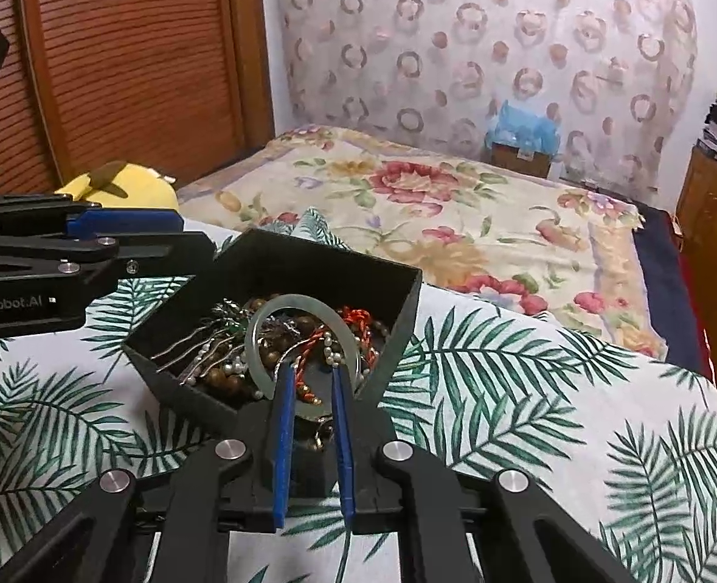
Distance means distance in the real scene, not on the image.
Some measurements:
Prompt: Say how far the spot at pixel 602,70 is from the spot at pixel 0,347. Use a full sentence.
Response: The direct distance between the spot at pixel 602,70 and the spot at pixel 0,347 works out to 87.1 inches.

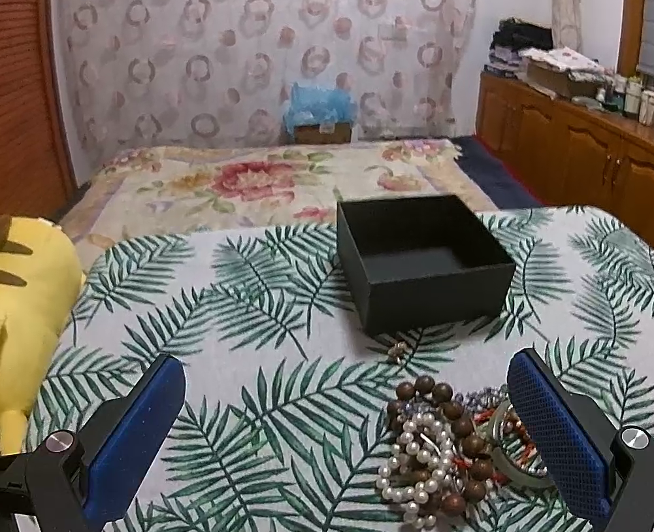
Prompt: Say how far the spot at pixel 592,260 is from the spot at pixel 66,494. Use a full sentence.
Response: The direct distance between the spot at pixel 592,260 and the spot at pixel 66,494 works out to 19.7 inches.

